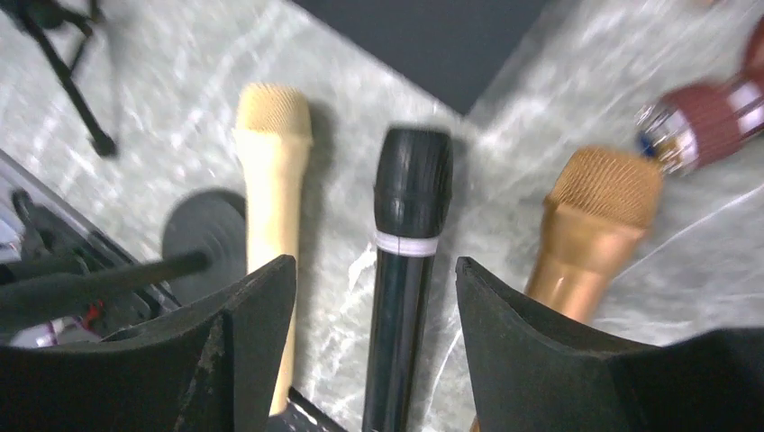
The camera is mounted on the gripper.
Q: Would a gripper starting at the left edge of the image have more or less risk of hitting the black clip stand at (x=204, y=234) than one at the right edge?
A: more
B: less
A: A
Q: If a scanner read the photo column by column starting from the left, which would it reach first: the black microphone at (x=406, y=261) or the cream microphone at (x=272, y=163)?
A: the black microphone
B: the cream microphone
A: B
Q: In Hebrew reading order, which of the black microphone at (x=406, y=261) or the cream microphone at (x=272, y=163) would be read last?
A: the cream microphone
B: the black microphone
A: A
